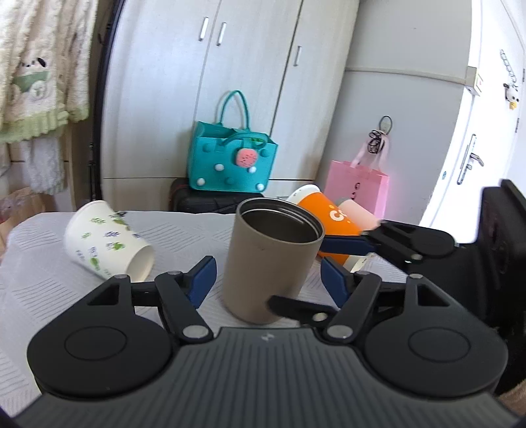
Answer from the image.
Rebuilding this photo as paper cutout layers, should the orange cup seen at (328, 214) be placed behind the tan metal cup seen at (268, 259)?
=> yes
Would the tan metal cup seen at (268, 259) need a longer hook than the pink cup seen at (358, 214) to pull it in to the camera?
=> no
